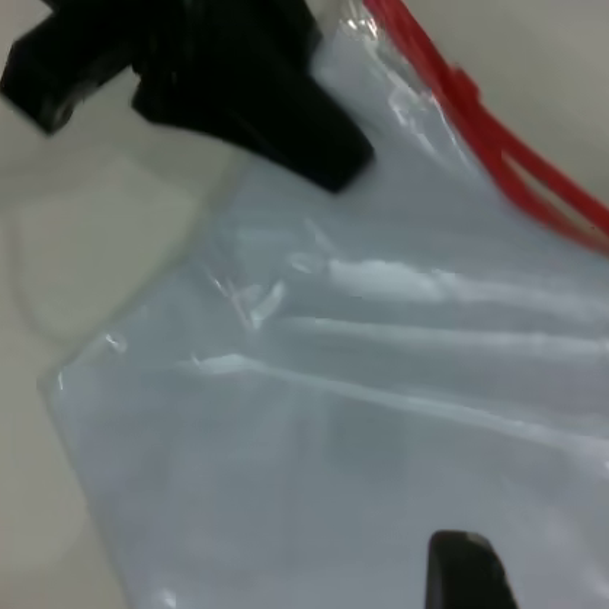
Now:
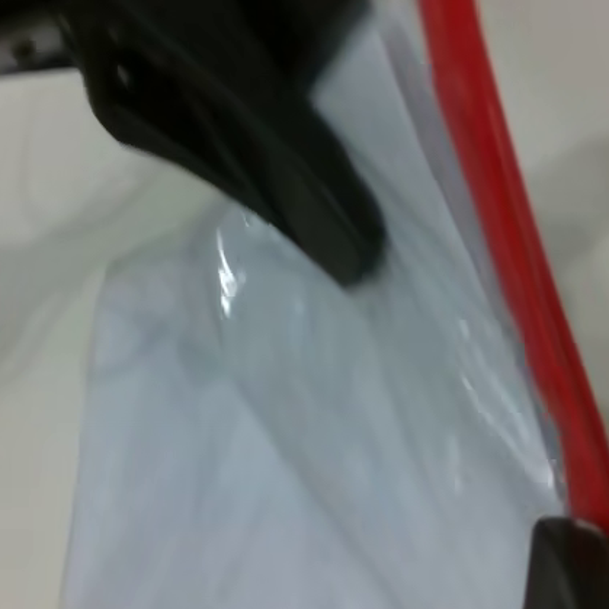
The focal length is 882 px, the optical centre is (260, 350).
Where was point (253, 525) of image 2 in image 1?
[161, 474]
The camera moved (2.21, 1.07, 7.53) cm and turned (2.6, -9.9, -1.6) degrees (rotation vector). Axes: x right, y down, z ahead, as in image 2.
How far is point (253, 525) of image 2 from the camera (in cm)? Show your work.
In image 1: (161, 474)
Lens distortion: small
Corrected for the turn = (161, 474) rotated by (-2.6, 9.9, 1.6) degrees = (310, 514)
Parallax in x = 310 - 253 = 57 px
Pixels from centre = 310 - 260 = 50 px
Depth = (focal length · move right - pixels from centre · move ahead) / parallax = (882 · 2.21 - 50 · 7.53) / 57 = (1949.22 - 376.5) / 57 = 1572.72 / 57 = 27.6 cm
